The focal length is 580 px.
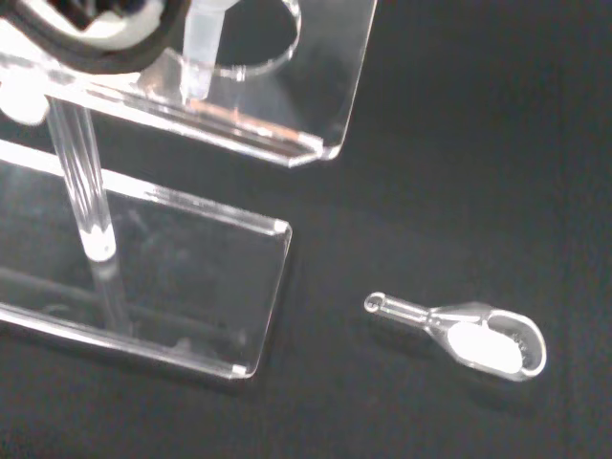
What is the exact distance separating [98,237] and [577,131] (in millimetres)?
353

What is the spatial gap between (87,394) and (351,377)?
13.6cm

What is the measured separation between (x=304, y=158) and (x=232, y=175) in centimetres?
21.5

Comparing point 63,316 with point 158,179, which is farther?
point 158,179

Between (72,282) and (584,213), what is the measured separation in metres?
0.334

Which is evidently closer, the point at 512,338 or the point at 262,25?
the point at 512,338

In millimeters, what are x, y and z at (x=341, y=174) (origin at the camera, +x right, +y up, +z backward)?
(22, 37, -384)

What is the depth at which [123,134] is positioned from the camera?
366 millimetres

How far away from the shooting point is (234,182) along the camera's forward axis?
0.365 metres

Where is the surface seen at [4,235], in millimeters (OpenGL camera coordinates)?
(-164, -3, -318)

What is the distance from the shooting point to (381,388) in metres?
0.320

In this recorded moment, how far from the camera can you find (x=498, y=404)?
330 millimetres

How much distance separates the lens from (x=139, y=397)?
294mm

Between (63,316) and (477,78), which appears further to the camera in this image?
(477,78)

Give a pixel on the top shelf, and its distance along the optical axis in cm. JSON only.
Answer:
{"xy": [303, 99], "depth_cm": 16.3}

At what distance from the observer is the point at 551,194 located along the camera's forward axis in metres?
0.412

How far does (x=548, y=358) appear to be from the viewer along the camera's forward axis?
35.0 centimetres

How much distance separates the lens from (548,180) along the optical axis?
41.8 centimetres
